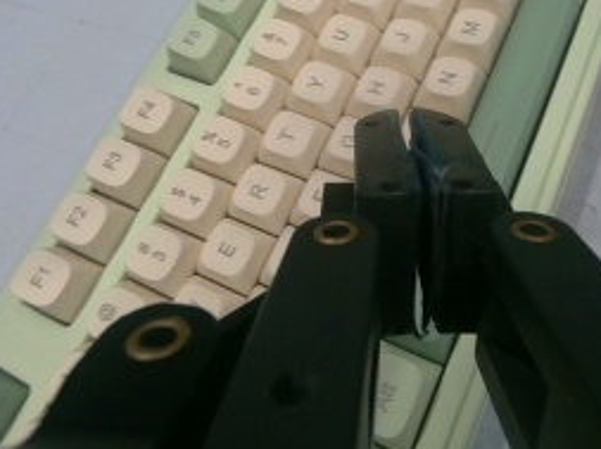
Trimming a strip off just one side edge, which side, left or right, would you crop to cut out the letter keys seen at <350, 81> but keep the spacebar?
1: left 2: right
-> 1
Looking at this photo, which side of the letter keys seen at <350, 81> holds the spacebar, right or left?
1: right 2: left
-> 1
